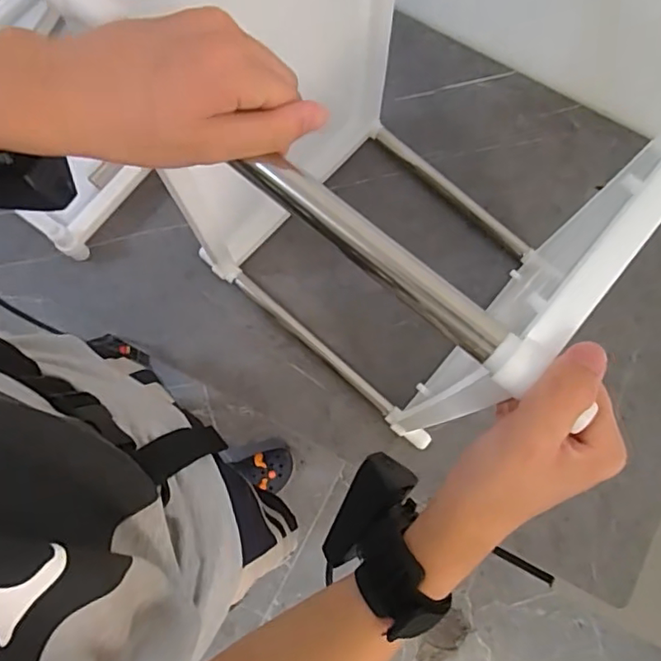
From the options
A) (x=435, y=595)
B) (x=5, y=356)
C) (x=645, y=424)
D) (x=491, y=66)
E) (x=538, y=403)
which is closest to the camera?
(x=538, y=403)

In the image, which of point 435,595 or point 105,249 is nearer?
point 435,595

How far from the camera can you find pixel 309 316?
28.52 inches

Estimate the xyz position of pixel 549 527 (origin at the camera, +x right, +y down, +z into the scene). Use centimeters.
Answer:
(26.5, 23.9, 66.8)

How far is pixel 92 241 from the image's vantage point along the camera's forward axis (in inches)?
28.36

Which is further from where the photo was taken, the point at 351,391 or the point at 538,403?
the point at 351,391

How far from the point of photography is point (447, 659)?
128.7cm

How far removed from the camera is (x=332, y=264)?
0.74m

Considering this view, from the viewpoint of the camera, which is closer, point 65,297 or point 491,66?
point 65,297

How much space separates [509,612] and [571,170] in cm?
104.0

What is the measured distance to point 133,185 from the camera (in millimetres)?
707

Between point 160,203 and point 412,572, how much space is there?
0.59 m

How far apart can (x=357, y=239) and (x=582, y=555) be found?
0.57 metres

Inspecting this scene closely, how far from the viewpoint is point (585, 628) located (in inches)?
50.50

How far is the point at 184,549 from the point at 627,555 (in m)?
0.53

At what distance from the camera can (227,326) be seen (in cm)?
71.2

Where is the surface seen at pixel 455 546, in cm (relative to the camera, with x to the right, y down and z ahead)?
(6.4, 11.0, 28.3)

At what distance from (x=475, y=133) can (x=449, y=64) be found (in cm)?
10.5

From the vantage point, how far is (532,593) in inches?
51.19

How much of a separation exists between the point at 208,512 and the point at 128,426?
0.10 meters

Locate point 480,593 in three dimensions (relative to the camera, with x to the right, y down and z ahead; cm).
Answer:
(35.4, 62.3, 131.1)

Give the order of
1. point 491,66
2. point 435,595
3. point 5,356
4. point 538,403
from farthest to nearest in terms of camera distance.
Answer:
point 491,66
point 5,356
point 435,595
point 538,403

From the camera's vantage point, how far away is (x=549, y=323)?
0.878ft
